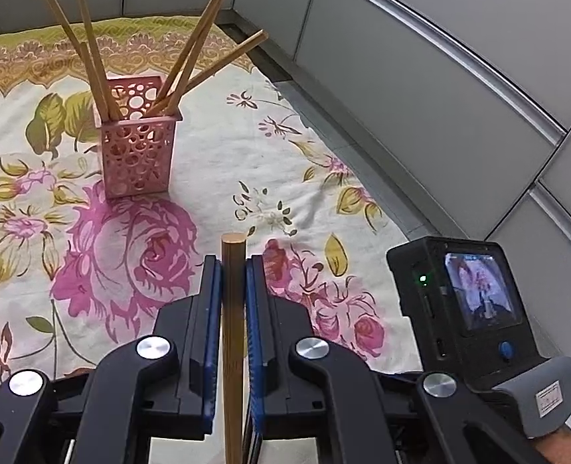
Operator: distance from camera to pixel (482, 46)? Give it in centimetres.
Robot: 66.8 centimetres
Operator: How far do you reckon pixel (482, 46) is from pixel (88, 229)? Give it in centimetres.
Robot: 73.8 centimetres
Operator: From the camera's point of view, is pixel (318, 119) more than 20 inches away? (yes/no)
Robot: yes
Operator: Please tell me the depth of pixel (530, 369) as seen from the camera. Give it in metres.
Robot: 0.166 metres
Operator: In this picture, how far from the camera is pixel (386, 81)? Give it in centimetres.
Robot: 89.6 centimetres
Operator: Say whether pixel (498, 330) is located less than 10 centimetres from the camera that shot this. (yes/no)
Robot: no
